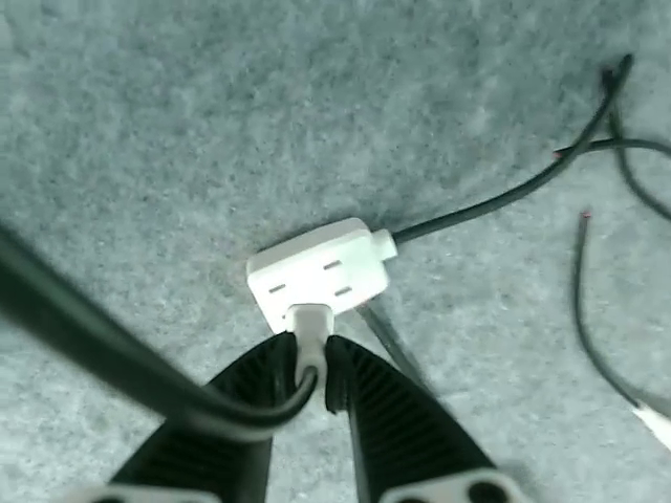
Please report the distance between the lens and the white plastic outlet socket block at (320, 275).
Approximately 17.2 centimeters.
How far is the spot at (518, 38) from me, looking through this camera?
Approximately 17.3 centimeters.
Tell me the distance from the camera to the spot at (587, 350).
Approximately 23.8 centimeters.
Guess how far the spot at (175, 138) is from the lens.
Approximately 16.4 centimeters.
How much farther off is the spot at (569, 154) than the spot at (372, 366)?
Approximately 7.6 centimeters.
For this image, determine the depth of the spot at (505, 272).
Approximately 21.1 centimeters.
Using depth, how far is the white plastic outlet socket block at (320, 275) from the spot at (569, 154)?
Approximately 10.9 centimeters.
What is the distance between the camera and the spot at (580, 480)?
Approximately 27.7 centimeters.
